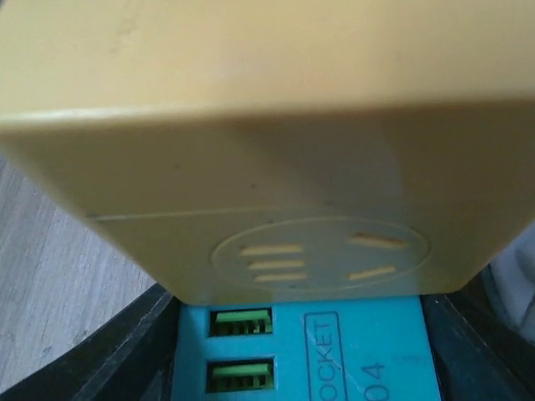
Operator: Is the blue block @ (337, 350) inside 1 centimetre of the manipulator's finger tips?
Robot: no
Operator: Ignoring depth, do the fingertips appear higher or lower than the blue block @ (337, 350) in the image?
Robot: higher
